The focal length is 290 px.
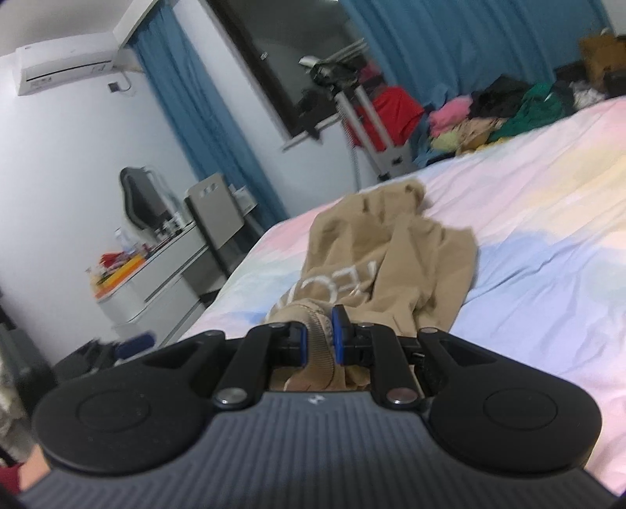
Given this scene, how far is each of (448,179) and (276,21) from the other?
1.771 metres

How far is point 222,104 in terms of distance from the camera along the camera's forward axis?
177.2 centimetres

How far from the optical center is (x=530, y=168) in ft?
1.242

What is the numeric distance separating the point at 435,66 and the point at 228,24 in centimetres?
145.2

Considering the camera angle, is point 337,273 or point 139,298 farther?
point 139,298

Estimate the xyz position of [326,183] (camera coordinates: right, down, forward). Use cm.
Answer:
(5.0, -39.2, 187.0)

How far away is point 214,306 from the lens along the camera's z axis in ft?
1.906

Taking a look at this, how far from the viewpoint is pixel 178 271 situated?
4.278 feet

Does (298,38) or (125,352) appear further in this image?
(298,38)

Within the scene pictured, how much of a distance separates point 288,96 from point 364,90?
0.746 meters

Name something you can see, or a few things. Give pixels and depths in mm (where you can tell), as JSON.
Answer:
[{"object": "white table", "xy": [164, 274], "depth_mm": 1229}, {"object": "bed", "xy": [548, 234], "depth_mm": 260}, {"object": "tripod", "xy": [367, 117], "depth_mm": 1247}, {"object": "air conditioner", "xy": [66, 66]}, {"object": "tan garment", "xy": [387, 255], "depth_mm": 341}, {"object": "grey chair", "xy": [219, 219], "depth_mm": 1476}]

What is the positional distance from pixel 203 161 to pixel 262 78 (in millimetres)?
739

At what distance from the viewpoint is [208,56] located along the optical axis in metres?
1.647

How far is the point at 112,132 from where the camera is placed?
4.795ft

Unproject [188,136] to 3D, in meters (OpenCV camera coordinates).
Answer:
(-0.961, -0.792, 1.893)

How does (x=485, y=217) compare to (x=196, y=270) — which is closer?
(x=485, y=217)

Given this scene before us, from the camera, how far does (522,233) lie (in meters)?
0.291

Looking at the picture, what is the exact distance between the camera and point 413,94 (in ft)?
4.369
